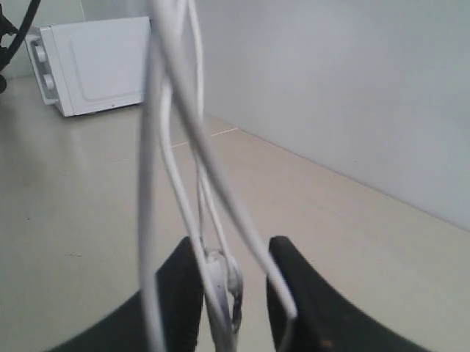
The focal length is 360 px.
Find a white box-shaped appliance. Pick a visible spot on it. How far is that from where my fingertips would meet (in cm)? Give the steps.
Where the fingertips would meet: pixel (238, 263), depth: about 12.0 cm
White box-shaped appliance: pixel (96, 63), depth: about 103.2 cm
Forward = object depth - fingertip depth = 103.2 - 12.0 = 91.2 cm
Right of the fingertips: about -39.1 cm
Down from the fingertips: about -31.4 cm
Distance = sqrt(forward^2 + right^2 + down^2) = sqrt(91.2^2 + (-39.1)^2 + (-31.4)^2) = 104.1 cm
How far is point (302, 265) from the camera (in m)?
0.10
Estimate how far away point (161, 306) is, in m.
0.08
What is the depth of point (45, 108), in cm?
114.9
